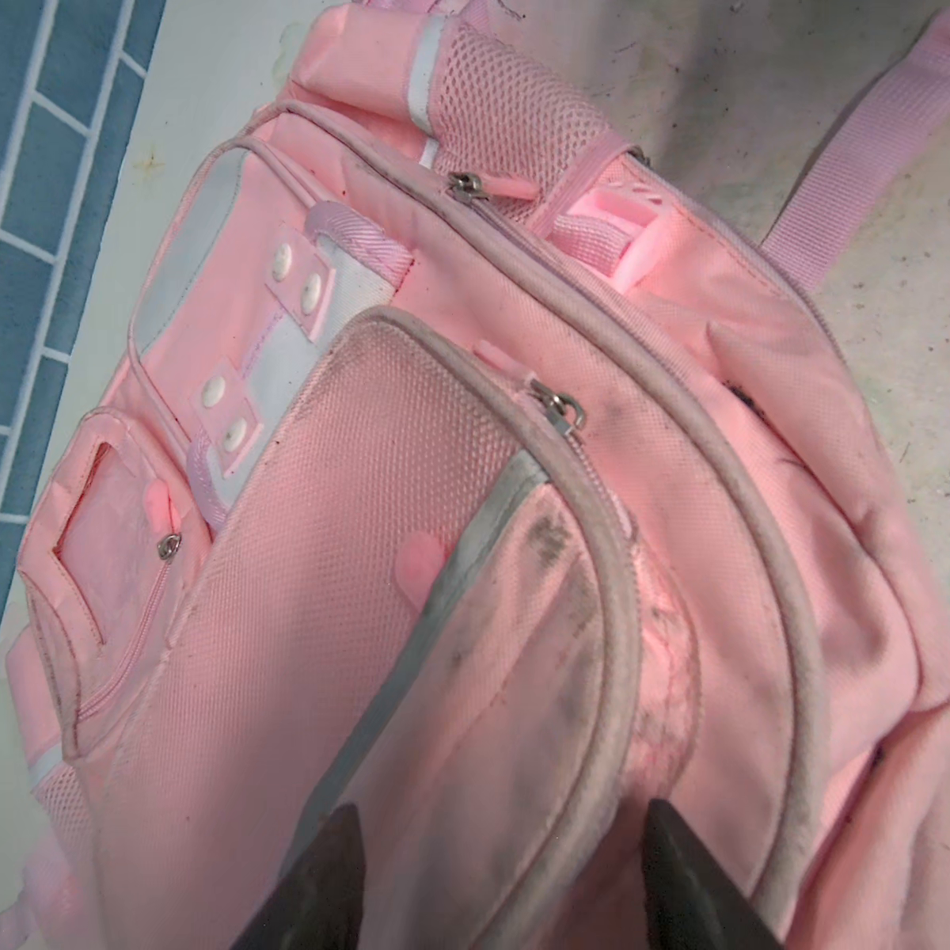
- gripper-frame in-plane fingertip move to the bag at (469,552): left by 5 mm, up by 32 mm
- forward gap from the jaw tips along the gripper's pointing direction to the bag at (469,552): 34 mm
